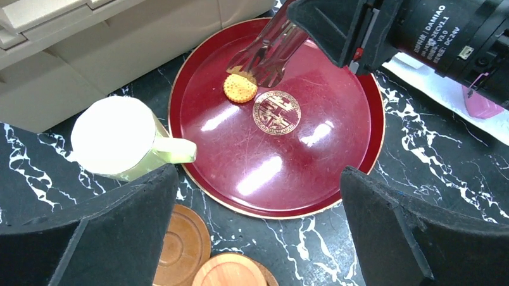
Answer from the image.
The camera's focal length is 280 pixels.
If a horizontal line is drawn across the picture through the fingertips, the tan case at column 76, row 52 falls above it.
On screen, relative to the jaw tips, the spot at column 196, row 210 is lower.
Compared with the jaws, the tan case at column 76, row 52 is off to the left.
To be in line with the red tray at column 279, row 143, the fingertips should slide 2.7 cm to the right.
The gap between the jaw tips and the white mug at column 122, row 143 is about 18.0 cm.
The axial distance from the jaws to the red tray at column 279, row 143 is 16.0 cm.
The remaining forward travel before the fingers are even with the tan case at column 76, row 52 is 18.1 cm.
